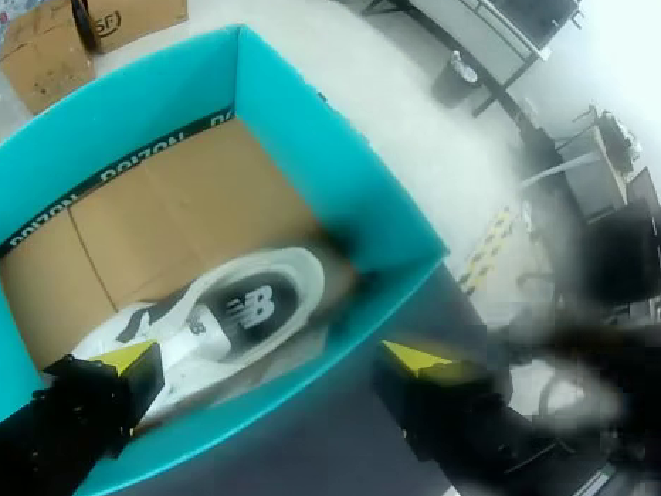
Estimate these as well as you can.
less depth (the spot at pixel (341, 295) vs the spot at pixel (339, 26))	The spot at pixel (341, 295)
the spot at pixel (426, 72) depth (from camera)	1809 millimetres
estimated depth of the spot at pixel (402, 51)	1799 millimetres
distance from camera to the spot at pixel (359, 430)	320 millimetres
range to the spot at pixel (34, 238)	229 millimetres
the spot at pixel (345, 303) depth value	316 millimetres
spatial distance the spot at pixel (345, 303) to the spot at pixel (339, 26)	2097 millimetres
